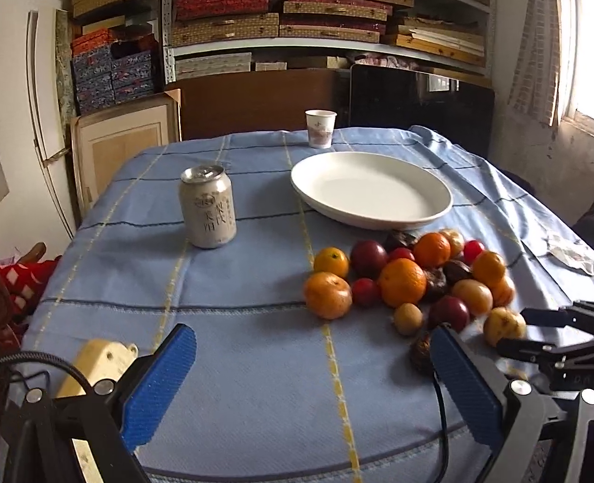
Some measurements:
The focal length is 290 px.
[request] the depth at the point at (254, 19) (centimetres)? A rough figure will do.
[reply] 108 cm.
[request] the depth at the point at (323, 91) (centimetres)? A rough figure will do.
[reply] 133 cm.
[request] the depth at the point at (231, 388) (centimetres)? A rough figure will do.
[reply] 20 cm.
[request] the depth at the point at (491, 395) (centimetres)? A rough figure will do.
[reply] 6 cm.
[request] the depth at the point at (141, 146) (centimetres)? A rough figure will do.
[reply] 124 cm.
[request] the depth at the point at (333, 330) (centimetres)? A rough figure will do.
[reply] 25 cm.
